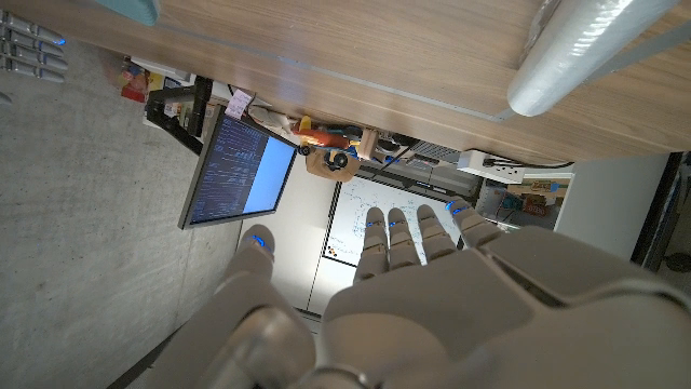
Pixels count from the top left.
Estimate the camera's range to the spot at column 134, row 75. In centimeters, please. 90.8 cm.
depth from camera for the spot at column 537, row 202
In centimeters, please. 182.7 cm.
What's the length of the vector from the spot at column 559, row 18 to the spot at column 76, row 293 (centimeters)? 167.7 cm.
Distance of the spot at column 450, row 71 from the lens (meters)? 0.294 m.
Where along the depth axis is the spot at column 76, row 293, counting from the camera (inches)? 41.7 in.
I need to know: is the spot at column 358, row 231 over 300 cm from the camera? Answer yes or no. No.
